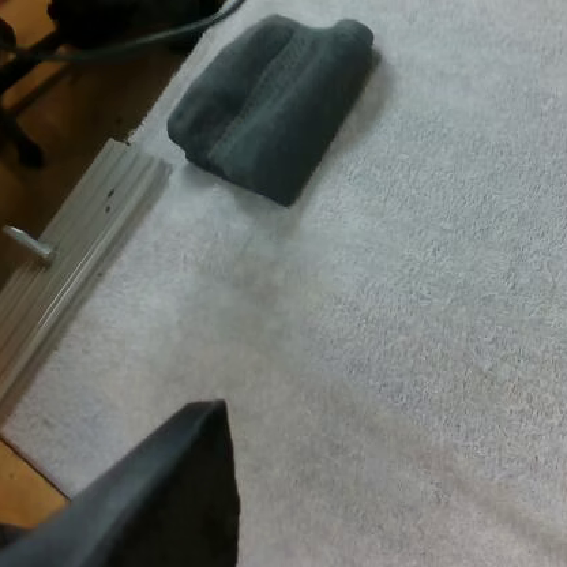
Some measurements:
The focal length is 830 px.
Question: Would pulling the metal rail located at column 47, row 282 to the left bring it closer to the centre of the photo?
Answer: No

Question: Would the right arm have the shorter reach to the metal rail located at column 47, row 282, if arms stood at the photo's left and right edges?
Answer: No

